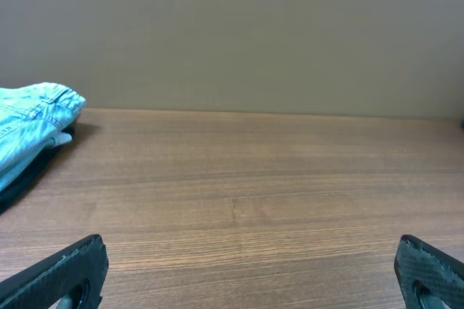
Operator: left/right distance from the fingertips to the denim @ (12, 120)
A rough figure will do. Use a full sentence.
Robot: Centering the tool tip on the denim @ (12, 120) calls for a sideways translation of 31 cm to the left.
Operator: how far till the fingertips are even with the denim @ (12, 120)
A rough figure will do. Use a full sentence.
Robot: Only counting the approach direction, the denim @ (12, 120) is forward of the fingertip plane by 28 cm.
